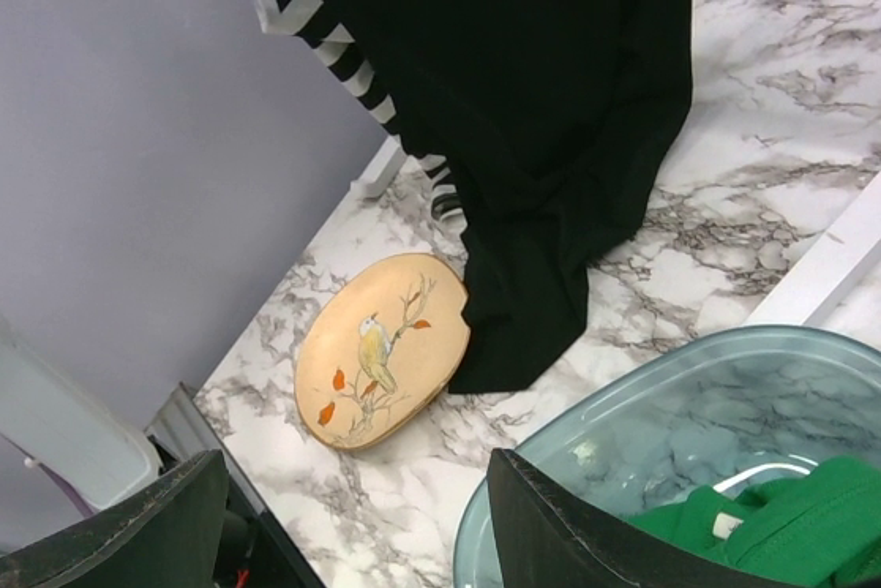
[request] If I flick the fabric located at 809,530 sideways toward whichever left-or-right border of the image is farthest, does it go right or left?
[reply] left
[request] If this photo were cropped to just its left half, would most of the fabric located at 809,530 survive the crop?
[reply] no
